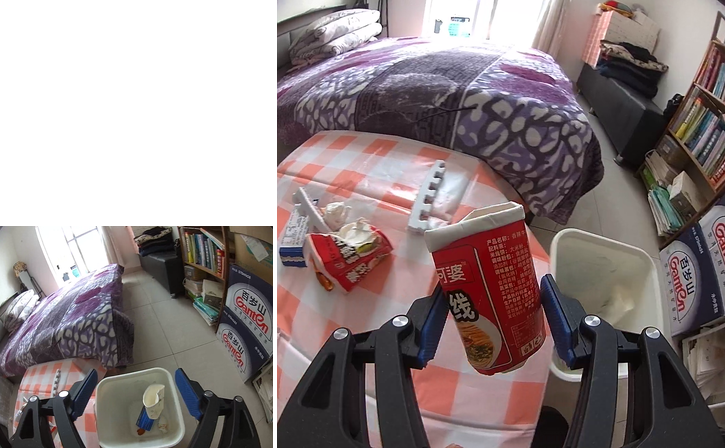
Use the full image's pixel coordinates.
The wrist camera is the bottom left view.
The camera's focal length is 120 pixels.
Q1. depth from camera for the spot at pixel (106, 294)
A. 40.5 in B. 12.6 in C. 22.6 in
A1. C

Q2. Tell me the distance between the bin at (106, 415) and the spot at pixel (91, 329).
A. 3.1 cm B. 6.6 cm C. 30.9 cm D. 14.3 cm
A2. C

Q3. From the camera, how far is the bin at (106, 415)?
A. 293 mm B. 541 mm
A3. A

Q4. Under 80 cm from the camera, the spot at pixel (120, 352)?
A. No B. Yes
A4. B

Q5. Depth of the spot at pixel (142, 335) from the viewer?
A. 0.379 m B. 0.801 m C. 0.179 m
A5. B

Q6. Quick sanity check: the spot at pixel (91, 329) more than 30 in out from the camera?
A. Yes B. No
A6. B

